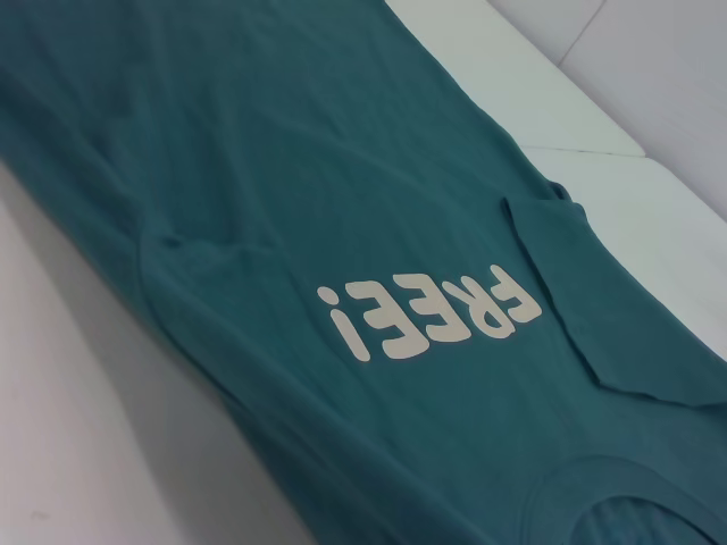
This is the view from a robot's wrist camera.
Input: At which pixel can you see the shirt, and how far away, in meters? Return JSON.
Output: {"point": [285, 170], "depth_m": 0.443}
